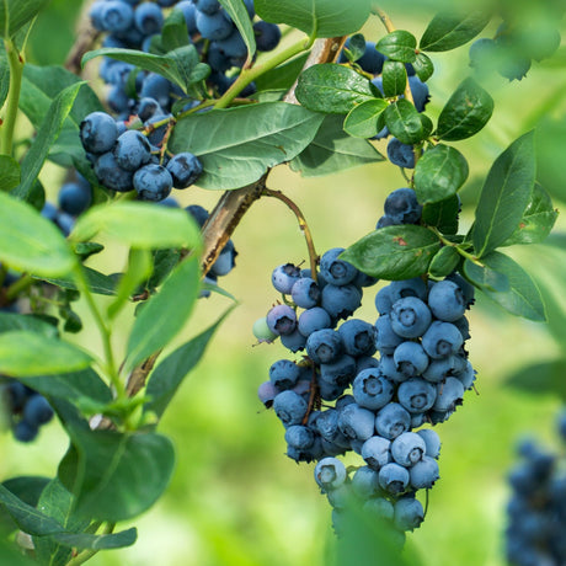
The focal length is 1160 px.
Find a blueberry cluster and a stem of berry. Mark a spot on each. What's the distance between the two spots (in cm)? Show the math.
Blueberry cluster: at (137, 156), depth ~ 42.0 cm
Stem of berry: at (300, 225), depth ~ 43.5 cm
Difference in the image plane ~ 6.4 cm
Depth difference = 43.5 - 42.0 = 1.5 cm
Total distance = sqrt(difference in the image plane**2 + depth difference**2) = sqrt(6.4**2 + 1.5**2) = 6.6 cm
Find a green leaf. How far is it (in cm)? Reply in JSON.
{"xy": [244, 140], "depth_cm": 42.6}
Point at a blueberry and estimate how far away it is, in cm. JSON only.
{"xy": [99, 132], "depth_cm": 42.1}
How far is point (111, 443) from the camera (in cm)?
33.3
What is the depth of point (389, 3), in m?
0.276
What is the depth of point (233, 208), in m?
0.437
